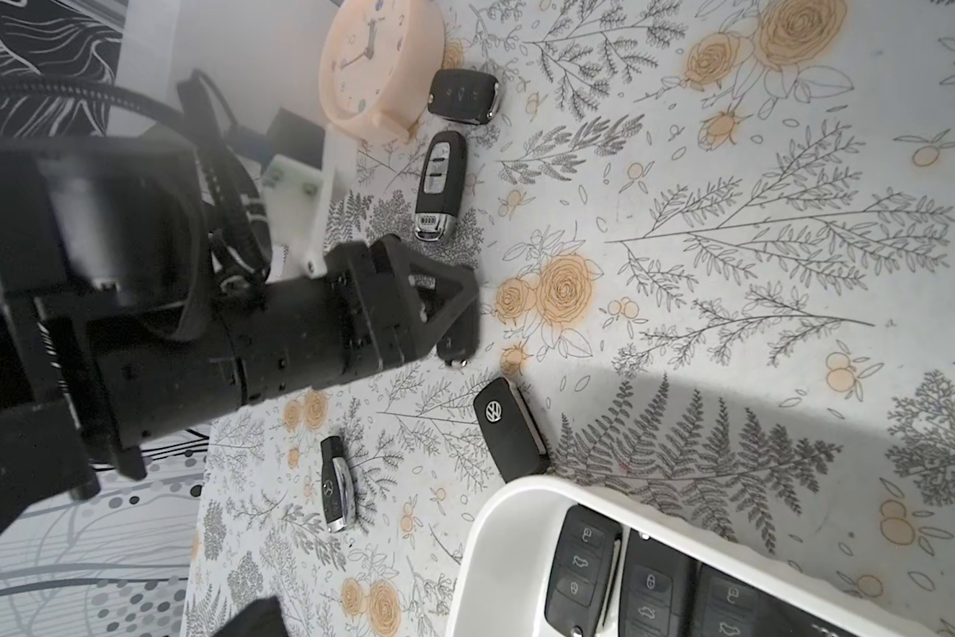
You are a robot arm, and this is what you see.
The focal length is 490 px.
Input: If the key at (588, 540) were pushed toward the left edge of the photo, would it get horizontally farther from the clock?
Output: no
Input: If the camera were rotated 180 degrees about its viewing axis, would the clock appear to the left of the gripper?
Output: no
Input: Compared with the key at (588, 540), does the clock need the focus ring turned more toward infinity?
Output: yes
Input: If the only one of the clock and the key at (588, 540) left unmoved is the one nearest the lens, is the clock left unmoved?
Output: no
